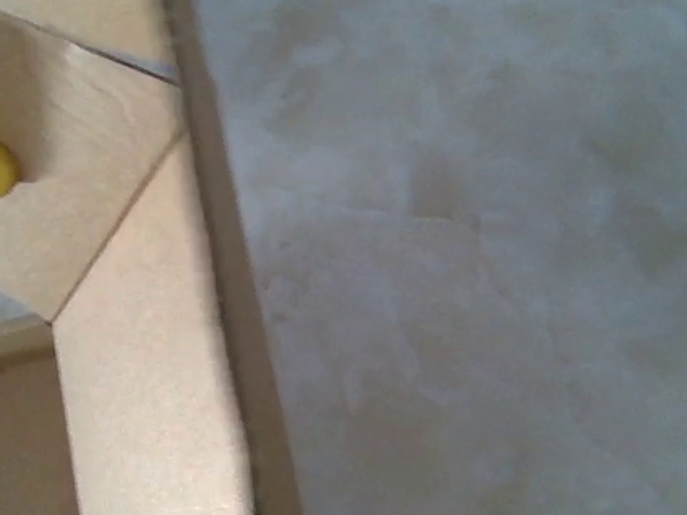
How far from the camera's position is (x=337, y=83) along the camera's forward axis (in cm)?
32.6

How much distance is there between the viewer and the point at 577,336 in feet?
0.84

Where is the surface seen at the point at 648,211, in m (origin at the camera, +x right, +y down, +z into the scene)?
(0.126, -0.019, 0.269)

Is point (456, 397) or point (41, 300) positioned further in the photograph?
point (456, 397)

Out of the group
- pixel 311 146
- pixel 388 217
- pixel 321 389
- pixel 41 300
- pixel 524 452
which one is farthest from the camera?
pixel 311 146

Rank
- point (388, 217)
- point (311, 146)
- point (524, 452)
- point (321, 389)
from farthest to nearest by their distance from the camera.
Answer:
point (311, 146), point (388, 217), point (321, 389), point (524, 452)

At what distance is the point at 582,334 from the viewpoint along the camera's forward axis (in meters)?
0.26

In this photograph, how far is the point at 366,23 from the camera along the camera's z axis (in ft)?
1.10

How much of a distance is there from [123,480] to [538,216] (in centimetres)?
19.5

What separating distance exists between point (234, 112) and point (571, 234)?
176mm

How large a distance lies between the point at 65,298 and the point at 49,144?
83 mm

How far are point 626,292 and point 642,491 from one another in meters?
0.08

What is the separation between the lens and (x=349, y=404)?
0.871 feet

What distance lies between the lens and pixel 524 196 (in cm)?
28.3

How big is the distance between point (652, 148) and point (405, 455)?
6.54 inches

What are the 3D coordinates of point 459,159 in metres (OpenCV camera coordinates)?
(0.052, -0.044, 0.296)

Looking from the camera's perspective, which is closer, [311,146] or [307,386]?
[307,386]

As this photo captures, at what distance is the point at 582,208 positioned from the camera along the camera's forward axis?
27.5cm

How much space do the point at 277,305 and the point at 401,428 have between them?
0.08m

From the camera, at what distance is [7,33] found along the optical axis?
123 millimetres

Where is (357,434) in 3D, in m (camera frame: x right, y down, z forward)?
(0.006, 0.074, 0.260)

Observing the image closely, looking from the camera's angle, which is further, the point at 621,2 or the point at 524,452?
the point at 621,2

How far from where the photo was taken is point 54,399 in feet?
0.87
